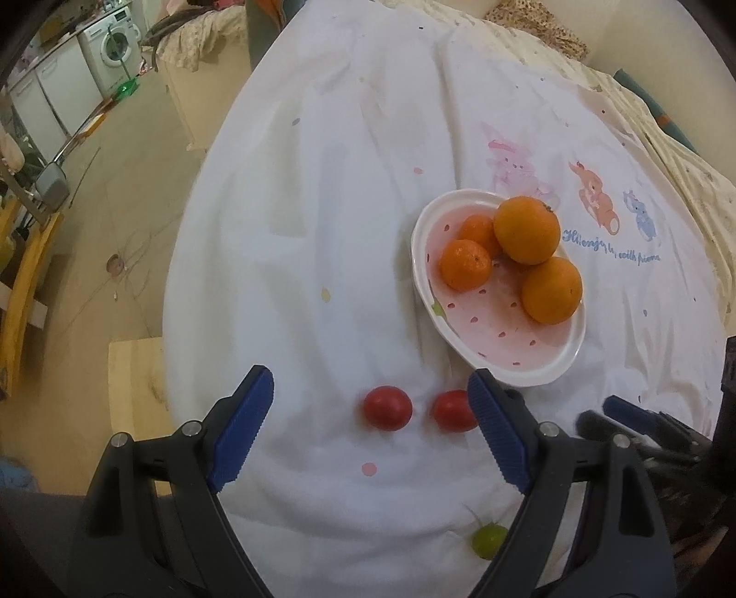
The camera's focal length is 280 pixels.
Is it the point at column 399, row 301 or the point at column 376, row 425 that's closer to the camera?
The point at column 376, row 425
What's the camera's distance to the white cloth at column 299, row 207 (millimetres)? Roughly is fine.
Approximately 209 mm
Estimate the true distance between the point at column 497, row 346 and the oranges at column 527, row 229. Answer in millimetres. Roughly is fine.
Approximately 102 mm
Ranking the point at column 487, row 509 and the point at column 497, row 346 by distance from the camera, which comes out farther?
The point at column 497, row 346
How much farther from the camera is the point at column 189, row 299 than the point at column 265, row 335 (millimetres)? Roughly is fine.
Approximately 29 mm
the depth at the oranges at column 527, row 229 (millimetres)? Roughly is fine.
Approximately 198 mm
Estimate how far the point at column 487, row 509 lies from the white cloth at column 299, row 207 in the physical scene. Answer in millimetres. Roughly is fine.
Approximately 281 mm
